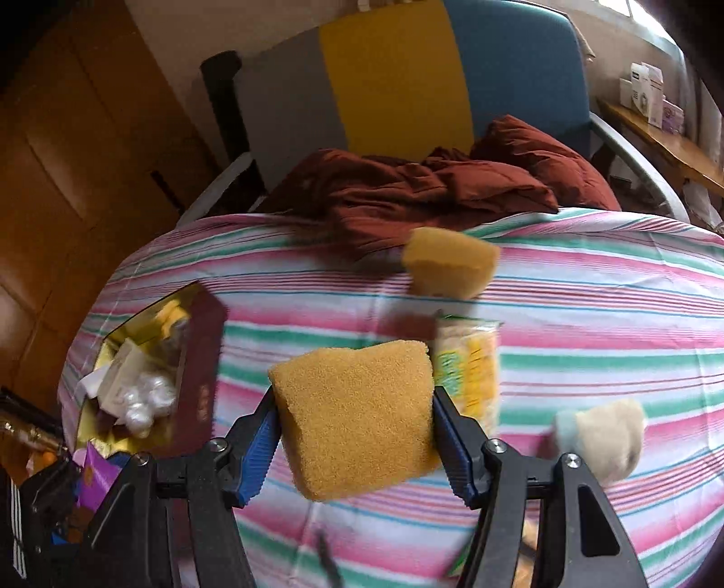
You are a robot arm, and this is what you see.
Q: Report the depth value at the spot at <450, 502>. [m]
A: ~0.143 m
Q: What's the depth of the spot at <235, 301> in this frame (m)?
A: ~0.309 m
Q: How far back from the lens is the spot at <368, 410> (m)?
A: ~0.099 m
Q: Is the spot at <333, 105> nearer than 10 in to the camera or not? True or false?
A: False
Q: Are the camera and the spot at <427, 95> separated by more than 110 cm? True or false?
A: False
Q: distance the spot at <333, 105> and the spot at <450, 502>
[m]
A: ~0.954 m
